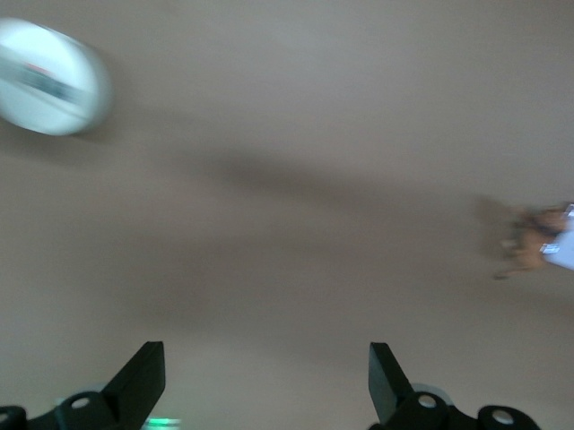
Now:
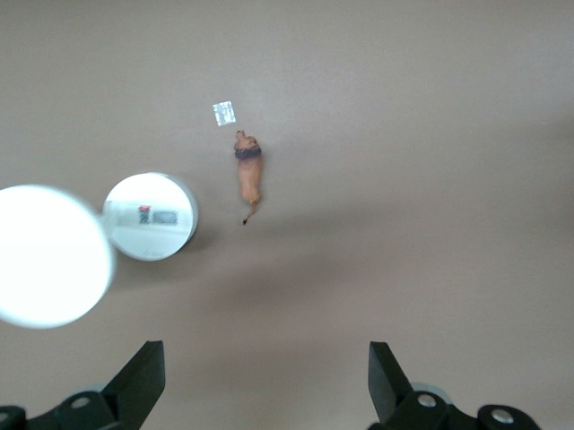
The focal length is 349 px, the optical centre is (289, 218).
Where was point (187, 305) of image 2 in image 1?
[67, 196]
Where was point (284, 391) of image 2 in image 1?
[145, 317]
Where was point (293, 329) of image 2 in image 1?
[171, 261]
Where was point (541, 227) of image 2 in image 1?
[459, 260]
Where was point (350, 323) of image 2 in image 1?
[230, 278]
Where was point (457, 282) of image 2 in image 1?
[354, 280]
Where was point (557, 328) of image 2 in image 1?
[432, 358]
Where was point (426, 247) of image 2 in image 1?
[335, 234]
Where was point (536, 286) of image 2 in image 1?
[430, 314]
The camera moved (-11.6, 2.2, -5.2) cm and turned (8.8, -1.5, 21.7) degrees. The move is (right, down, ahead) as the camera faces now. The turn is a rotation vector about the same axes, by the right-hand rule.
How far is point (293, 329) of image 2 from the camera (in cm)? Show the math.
Match in image 1: (171, 261)
Lens distortion: small
With the camera's turn undone = (171, 261) rotated by (-8.8, 1.5, -21.7) degrees = (212, 356)
Parallax in x = 212 − 293 = -81 px
Pixels from centre = 212 − 289 = -77 px
Depth = (focal length × move right − pixels from centre × move ahead) ÷ parallax = (349 × (-11.6) − (-77) × (-5.2)) ÷ (-81) = (-4048.4 − 400.4) ÷ (-81) = -4448.8 ÷ (-81) = 54.9 cm
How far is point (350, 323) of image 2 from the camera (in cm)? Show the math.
Match in image 1: (230, 278)
Lens distortion: small
With the camera's turn undone = (230, 278) rotated by (-8.8, 1.5, -21.7) degrees = (274, 350)
Parallax in x = 274 − 350 = -76 px
Pixels from centre = 274 − 289 = -15 px
Depth = (focal length × move right − pixels from centre × move ahead) ÷ parallax = (349 × (-11.6) − (-15) × (-5.2)) ÷ (-76) = (-4048.4 − 78) ÷ (-76) = -4126.4 ÷ (-76) = 54.3 cm
